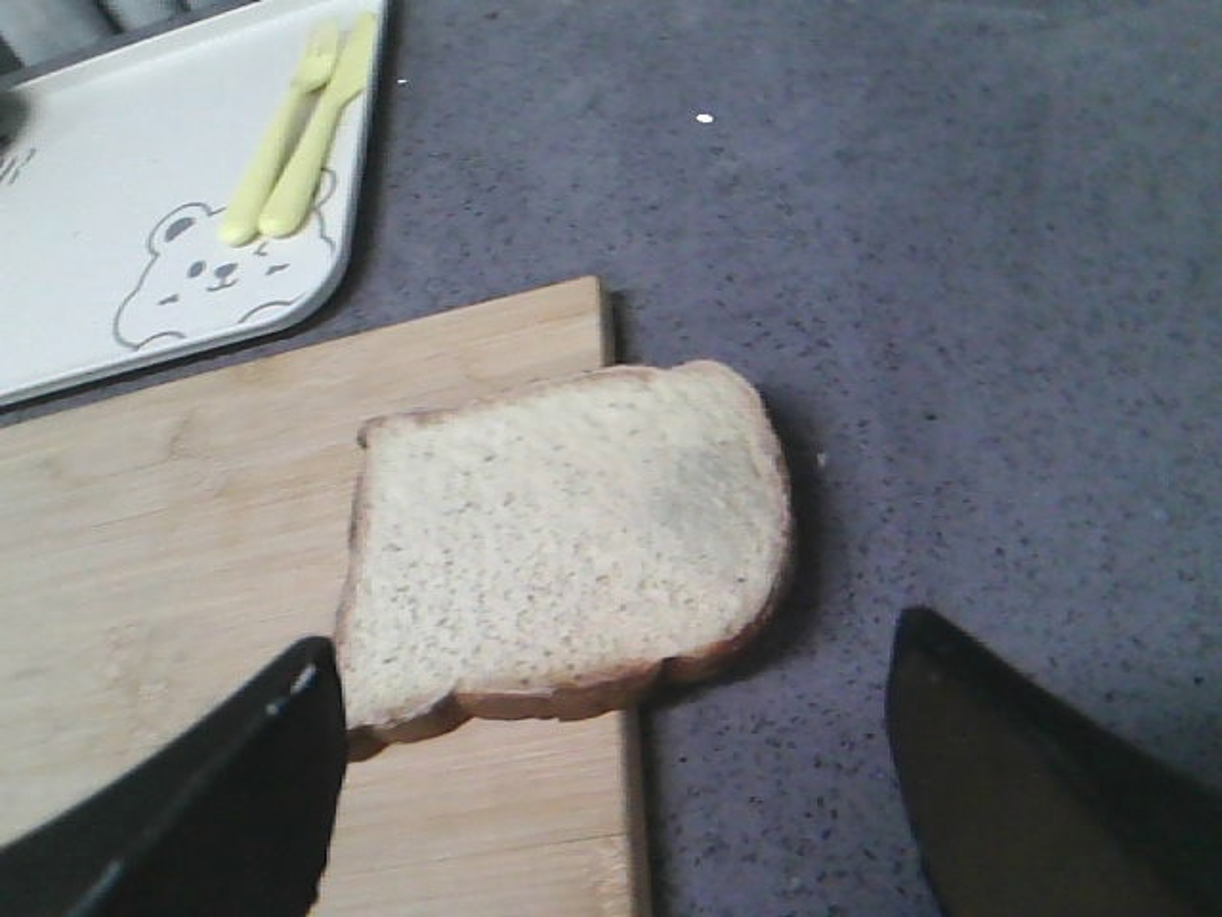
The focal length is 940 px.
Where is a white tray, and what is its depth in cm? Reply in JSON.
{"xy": [128, 144], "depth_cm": 54.1}
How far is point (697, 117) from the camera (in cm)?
41.0
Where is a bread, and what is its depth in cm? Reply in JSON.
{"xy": [569, 543], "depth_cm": 27.2}
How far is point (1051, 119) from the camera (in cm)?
34.9
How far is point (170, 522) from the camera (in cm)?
34.8
